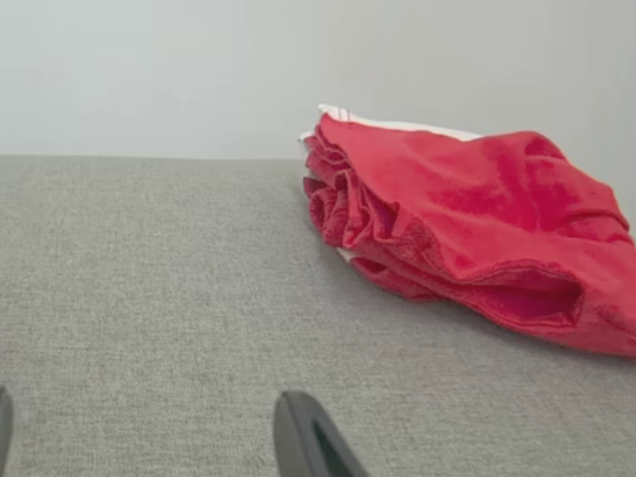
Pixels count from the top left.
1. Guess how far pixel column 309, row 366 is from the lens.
The camera is 253 millimeters from pixel column 309, row 366.
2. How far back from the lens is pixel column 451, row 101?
The depth is 686 millimeters.
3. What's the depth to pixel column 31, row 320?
Its depth is about 239 millimeters.
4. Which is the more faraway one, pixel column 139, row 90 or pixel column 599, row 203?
Pixel column 139, row 90 sits farther back.
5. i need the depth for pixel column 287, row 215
Around 360 millimeters.
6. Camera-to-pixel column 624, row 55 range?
Somewhere near 715 millimeters.
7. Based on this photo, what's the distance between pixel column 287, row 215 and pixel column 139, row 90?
Approximately 300 millimeters.
